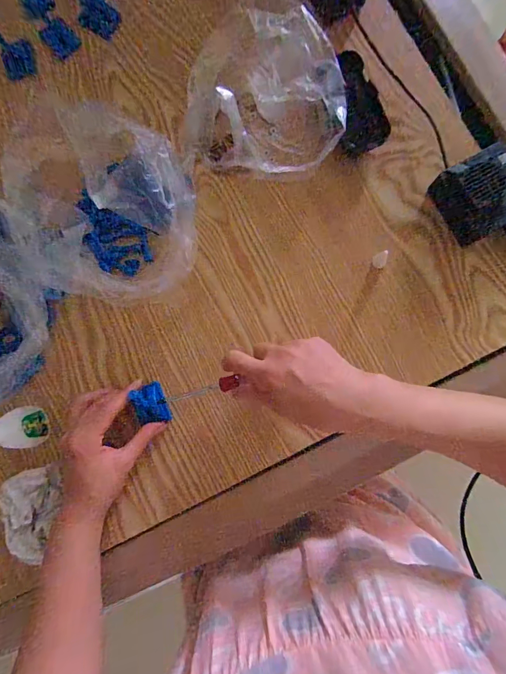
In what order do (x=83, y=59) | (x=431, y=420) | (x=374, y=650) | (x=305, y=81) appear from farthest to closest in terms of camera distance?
(x=83, y=59), (x=305, y=81), (x=431, y=420), (x=374, y=650)

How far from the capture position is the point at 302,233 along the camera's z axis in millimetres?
408

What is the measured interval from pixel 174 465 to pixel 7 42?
0.529 m

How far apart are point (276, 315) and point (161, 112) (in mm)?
278

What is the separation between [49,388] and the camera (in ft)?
1.315

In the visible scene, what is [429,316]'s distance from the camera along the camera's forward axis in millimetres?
391

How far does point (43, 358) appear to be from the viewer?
1.311ft

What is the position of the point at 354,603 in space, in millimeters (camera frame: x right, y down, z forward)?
(80, 211, 289)

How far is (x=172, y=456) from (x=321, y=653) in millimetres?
213

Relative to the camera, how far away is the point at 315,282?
39.9cm

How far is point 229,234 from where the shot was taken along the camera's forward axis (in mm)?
410

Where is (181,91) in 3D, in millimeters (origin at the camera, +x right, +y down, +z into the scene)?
(-85, -293, 435)

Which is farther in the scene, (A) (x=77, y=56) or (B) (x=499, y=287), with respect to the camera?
(A) (x=77, y=56)

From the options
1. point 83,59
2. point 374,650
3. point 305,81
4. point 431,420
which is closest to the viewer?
point 374,650

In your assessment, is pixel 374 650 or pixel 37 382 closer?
pixel 374 650

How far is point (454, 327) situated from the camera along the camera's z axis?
387 millimetres

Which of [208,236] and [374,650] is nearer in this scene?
[374,650]

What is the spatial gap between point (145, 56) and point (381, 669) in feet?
2.078

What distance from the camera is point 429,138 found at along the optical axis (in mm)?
401

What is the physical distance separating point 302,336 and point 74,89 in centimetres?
39.5

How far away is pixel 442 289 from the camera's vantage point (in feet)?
1.284

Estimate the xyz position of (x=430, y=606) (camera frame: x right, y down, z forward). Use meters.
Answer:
(0.133, 0.201, 0.272)

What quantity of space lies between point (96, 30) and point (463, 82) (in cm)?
44.5
